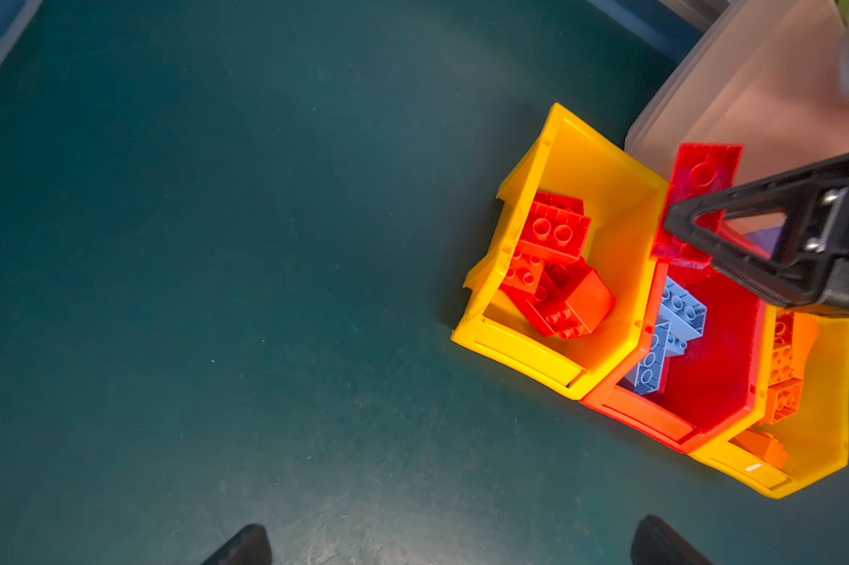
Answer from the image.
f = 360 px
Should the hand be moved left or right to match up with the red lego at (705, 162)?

right

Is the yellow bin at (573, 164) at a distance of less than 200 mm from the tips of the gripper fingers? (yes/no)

no

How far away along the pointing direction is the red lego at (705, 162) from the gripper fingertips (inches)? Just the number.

6.6

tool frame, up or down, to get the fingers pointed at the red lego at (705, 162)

up

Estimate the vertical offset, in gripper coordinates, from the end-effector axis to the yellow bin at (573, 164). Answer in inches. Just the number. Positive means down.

-2.6

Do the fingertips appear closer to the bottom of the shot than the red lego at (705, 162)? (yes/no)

yes

